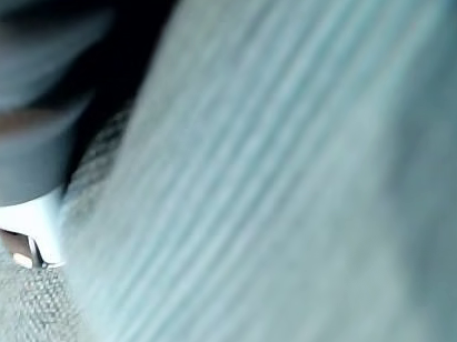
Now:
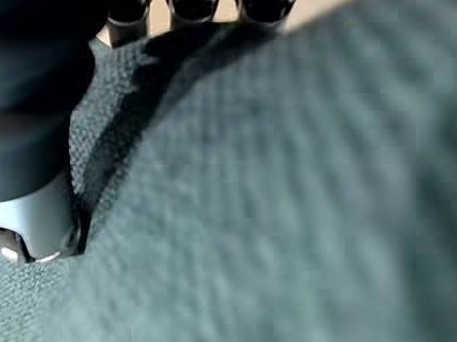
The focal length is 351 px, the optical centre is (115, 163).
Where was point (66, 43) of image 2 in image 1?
on the gripper
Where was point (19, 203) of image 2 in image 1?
on the gripper
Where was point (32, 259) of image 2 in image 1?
on the gripper
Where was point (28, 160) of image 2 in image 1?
on the gripper
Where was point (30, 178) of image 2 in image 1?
on the gripper
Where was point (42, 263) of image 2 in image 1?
on the gripper
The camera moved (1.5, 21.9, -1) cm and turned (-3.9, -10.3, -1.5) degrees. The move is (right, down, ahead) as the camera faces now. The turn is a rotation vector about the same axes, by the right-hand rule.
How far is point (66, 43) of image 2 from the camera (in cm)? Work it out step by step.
Same point in image 1: it moves with the camera, so can't triangulate
Estimated depth ≈ 5.5 cm
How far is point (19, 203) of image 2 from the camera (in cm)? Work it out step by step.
Same point in image 1: it moves with the camera, so can't triangulate
Estimated depth ≈ 7.7 cm
